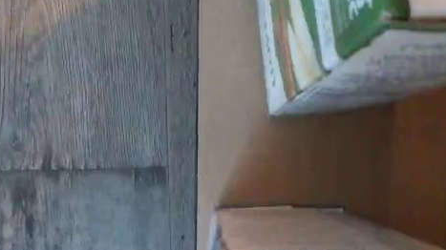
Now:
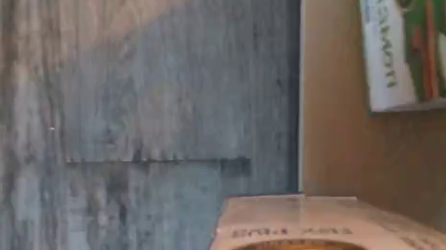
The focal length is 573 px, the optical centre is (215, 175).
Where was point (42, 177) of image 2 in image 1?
out of view
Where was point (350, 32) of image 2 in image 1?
[250, 31]
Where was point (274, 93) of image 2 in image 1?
[192, 97]
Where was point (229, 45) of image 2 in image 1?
[144, 47]
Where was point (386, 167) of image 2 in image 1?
[289, 176]
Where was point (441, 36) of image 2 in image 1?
[288, 24]
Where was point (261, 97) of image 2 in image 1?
[178, 102]
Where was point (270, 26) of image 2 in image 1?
[188, 27]
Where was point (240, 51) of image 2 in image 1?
[156, 53]
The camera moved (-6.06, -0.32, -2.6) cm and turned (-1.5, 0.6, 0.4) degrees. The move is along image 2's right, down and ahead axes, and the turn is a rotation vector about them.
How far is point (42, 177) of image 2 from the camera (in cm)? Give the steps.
Same point in image 1: out of view, so can't triangulate
Depth ≈ 41.0 cm
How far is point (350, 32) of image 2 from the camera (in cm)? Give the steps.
Same point in image 1: (250, 31)
Lens distortion: small
With the camera's turn undone = (250, 31) rotated by (1.5, -0.6, -0.4) degrees = (243, 15)
Parallax in x = 243 - 350 = -107 px
Pixels from centre = 243 - 215 = 28 px
Depth = (focal length * move right - pixels from centre * move ahead) / parallax = (573 * (-6.06) - 28 * (-2.6)) / (-107) = (-3472.38 - (-72.8)) / (-107) = -3399.58 / (-107) = 31.8 cm
